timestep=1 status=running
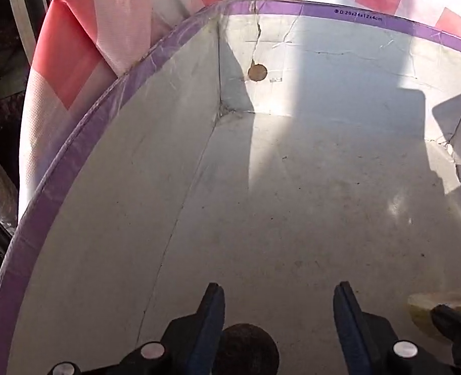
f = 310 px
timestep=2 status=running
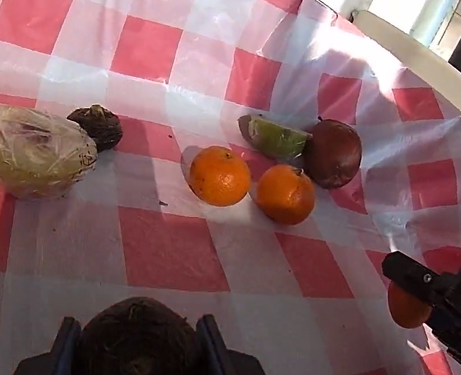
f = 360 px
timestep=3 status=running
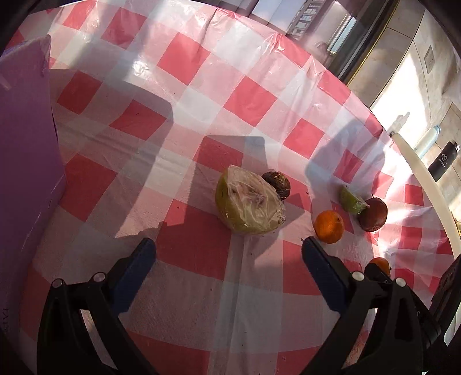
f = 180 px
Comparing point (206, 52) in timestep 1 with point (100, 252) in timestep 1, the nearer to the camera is point (100, 252) in timestep 1.
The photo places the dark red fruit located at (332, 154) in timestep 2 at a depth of 13 inches.
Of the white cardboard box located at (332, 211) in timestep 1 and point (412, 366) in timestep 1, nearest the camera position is point (412, 366) in timestep 1.
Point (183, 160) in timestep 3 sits 7 inches from the camera.
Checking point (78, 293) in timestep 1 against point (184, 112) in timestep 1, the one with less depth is point (78, 293) in timestep 1.
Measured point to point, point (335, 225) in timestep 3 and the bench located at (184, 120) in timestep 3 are 9 inches apart.
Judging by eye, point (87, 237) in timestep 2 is 7 inches from the camera.
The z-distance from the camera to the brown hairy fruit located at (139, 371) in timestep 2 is 4 inches.
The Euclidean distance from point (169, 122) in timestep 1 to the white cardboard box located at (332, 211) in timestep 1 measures 5 inches.
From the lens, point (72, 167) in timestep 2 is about 6 inches away.
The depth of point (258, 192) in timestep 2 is 11 inches.
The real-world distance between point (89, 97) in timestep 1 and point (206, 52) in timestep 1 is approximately 5 inches.
